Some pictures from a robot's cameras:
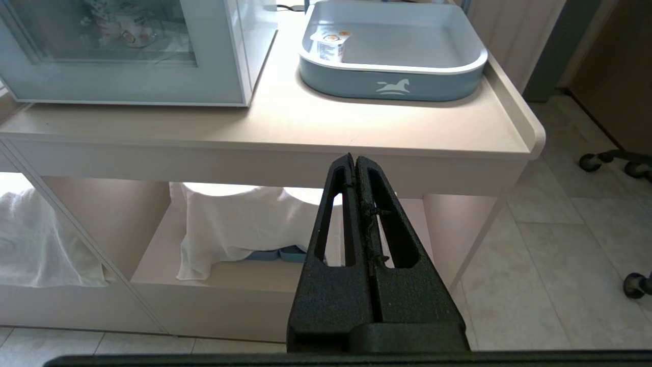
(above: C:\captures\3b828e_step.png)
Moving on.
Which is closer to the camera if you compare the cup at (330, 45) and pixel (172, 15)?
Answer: pixel (172, 15)
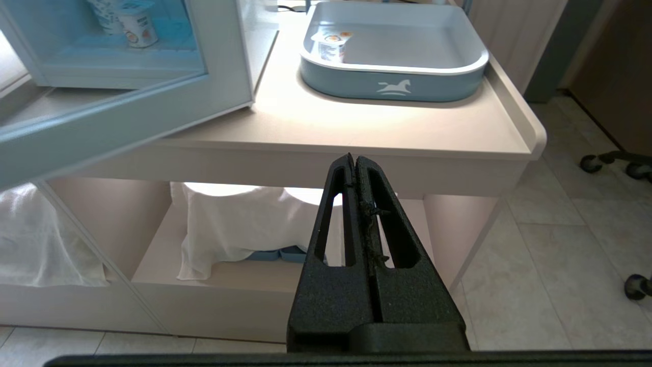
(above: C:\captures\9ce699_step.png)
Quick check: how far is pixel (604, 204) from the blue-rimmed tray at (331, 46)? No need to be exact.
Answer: 167 cm
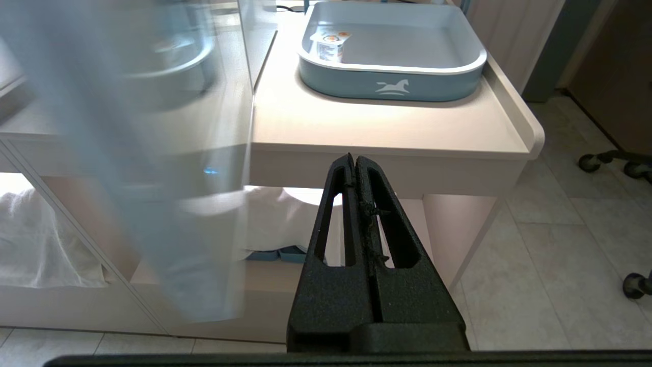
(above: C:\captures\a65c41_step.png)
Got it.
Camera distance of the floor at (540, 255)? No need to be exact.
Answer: 138 cm
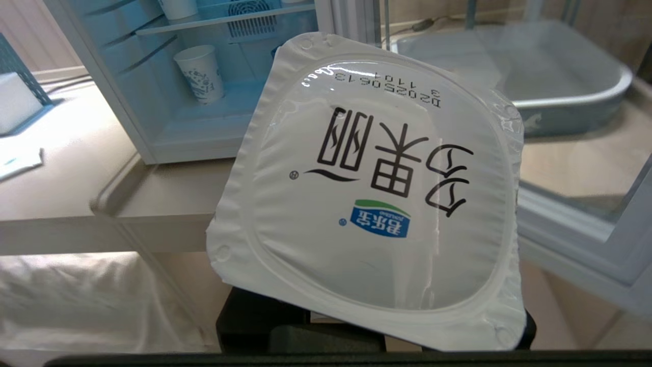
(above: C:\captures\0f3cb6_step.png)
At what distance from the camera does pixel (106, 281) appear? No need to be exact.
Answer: 85 cm
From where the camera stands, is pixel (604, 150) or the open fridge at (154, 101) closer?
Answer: pixel (604, 150)
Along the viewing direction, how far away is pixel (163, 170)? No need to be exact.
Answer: 58 cm
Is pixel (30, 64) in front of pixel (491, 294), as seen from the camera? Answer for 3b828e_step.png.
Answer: yes
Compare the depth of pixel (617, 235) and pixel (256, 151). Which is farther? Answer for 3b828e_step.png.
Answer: pixel (617, 235)
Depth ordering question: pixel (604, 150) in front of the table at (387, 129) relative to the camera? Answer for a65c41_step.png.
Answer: no
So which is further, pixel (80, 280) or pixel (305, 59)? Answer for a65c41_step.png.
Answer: pixel (80, 280)
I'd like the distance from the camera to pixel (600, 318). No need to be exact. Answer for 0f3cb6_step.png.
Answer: 63 cm
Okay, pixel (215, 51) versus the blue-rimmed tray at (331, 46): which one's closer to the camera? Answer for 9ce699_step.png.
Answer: pixel (215, 51)
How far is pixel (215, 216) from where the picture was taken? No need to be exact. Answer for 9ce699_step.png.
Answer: 79 cm
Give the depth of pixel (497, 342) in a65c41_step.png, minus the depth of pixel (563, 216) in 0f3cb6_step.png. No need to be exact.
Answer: 87 cm
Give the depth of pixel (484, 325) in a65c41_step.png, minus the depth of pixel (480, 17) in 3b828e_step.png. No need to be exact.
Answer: 22 cm
